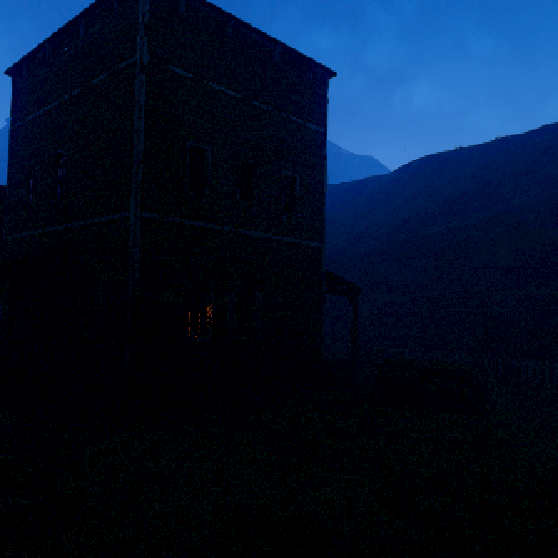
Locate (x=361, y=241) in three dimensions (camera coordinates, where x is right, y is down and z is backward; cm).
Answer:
(708, -335, -4920)

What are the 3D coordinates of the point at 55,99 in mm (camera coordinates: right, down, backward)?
(-6996, -5677, -15930)

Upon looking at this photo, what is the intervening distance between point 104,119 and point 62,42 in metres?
4.13

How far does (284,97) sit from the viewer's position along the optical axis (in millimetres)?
17512

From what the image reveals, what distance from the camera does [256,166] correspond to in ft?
53.6

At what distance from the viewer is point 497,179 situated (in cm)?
4820

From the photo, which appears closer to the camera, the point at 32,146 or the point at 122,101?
the point at 122,101

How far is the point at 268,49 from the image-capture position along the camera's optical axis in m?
16.9

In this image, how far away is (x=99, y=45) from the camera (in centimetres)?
1440

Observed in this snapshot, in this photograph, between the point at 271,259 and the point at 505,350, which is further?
the point at 505,350

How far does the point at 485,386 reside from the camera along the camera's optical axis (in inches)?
829

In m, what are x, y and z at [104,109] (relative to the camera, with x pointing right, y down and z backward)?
(-4.76, -4.65, -14.05)

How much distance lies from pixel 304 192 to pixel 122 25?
305 inches

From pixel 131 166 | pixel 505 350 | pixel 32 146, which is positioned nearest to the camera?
pixel 131 166

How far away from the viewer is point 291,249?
57.7 ft

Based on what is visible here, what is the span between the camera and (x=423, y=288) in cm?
3613

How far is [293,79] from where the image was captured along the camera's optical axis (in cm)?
1784

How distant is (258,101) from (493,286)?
19.4 meters

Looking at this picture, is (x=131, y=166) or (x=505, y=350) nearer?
(x=131, y=166)

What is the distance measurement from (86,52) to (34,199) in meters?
4.89

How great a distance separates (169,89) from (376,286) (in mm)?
26751

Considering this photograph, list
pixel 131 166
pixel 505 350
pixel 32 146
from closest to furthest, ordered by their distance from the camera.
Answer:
pixel 131 166, pixel 32 146, pixel 505 350

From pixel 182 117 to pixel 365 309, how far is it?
2157 centimetres
